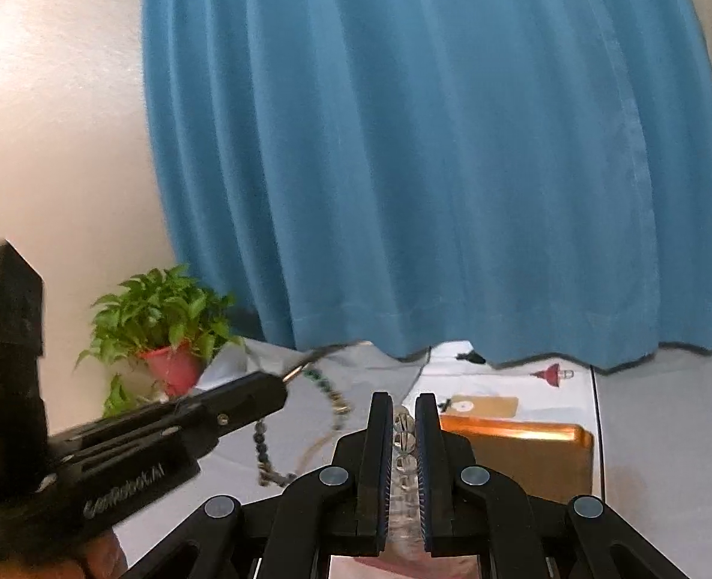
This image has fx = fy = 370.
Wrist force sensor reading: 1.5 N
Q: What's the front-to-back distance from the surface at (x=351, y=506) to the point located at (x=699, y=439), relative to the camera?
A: 21.1 centimeters
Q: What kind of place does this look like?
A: An indoor room by a curtain
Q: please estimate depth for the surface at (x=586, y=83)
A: 38.1 centimeters
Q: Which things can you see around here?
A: I can see a blue curtain, a leafy plant in a reddish pot, a beaded loop, a shiny copper-coloured object and black gripper parts.
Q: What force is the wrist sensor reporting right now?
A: The wrist sensor is reporting 1.5 N.
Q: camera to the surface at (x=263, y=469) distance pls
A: 50.1 centimeters
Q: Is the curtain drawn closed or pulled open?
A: The curtain is drawn closed.
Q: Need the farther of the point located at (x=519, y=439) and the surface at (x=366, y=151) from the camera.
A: the surface at (x=366, y=151)
